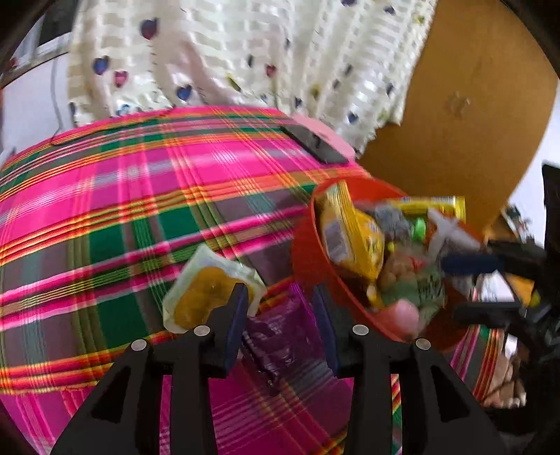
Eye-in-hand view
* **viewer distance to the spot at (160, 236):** 17.4 cm
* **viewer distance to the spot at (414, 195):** 86.4 cm
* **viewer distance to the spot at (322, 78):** 61.9 cm
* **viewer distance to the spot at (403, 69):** 59.9 cm
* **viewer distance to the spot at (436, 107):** 62.3 cm
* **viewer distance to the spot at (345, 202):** 15.1 cm
